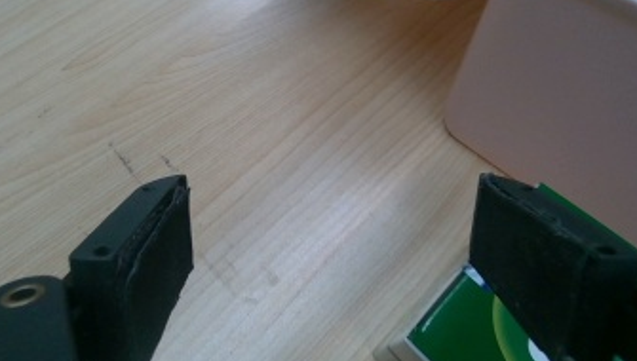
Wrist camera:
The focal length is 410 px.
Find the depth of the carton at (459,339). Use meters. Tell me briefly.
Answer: 0.143 metres, roughly.
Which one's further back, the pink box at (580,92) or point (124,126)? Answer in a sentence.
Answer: Point (124,126) is farther.
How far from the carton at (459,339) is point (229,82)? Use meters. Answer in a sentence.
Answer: It's about 0.220 metres.
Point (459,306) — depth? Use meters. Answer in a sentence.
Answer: It's roughly 0.147 metres from the lens.
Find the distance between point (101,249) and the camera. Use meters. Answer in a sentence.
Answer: I'd estimate 0.066 metres.
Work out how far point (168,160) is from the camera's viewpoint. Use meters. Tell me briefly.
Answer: Somewhere near 0.258 metres.
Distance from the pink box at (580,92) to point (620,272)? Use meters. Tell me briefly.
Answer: roughly 0.149 metres
